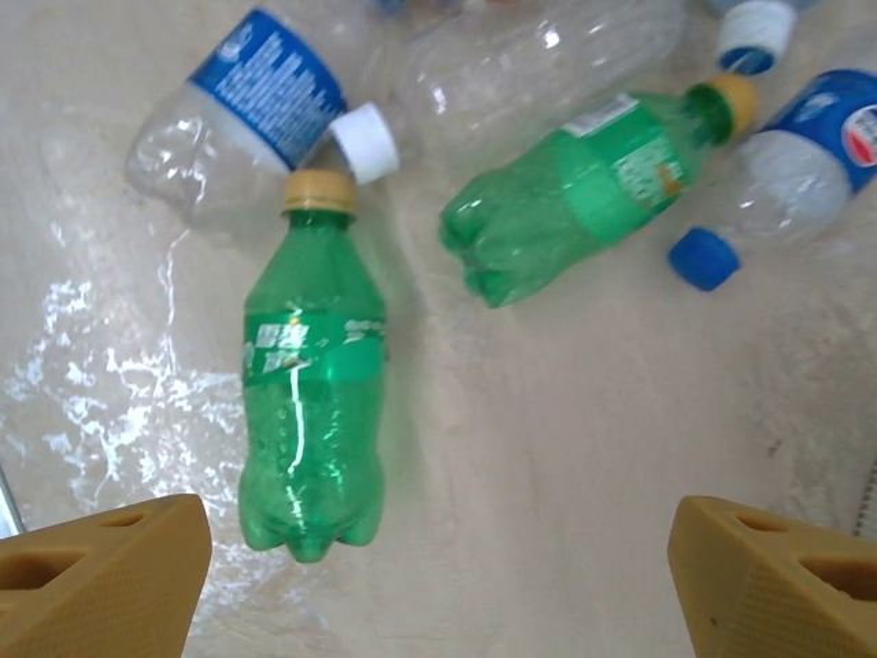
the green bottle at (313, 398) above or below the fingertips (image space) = above
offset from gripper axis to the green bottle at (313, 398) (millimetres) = 50 to the left / 48 down
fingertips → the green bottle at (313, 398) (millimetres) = 127
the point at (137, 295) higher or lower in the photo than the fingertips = higher
